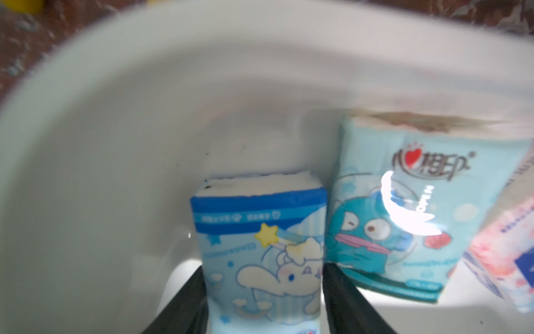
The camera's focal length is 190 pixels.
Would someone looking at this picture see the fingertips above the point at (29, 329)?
Yes.

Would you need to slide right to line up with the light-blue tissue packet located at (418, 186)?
Yes.

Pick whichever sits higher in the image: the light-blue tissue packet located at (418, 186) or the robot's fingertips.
The light-blue tissue packet located at (418, 186).

